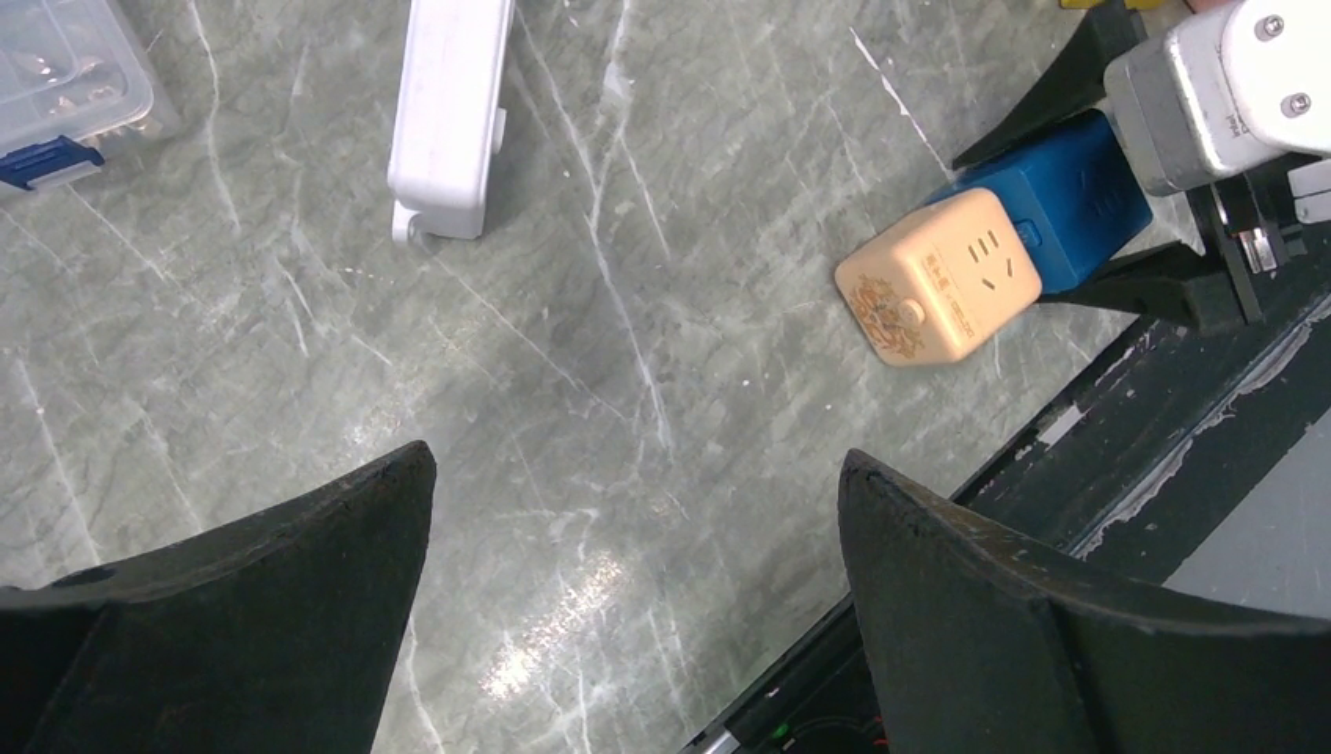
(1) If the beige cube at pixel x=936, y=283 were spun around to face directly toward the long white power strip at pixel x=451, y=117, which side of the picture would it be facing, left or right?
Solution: Left
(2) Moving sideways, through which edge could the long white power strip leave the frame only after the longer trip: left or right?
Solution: Right
